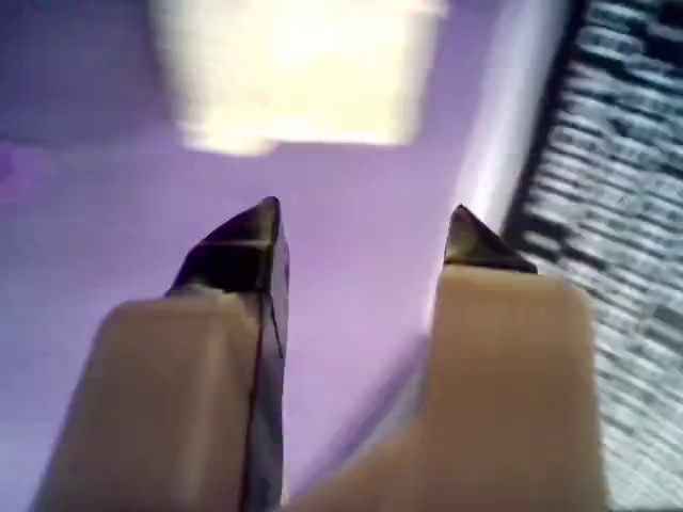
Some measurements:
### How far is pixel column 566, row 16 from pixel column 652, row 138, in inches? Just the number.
5.2

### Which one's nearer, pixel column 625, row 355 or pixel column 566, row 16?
pixel column 566, row 16

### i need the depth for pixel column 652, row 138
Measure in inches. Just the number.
18.8

